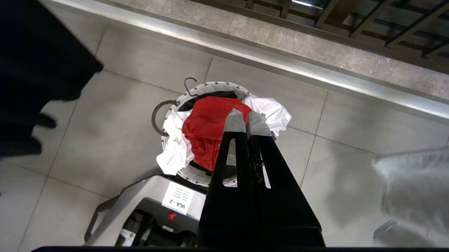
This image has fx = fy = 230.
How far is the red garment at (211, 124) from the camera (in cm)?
73.9
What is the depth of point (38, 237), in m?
1.10
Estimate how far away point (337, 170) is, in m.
1.07
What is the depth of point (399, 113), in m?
1.08
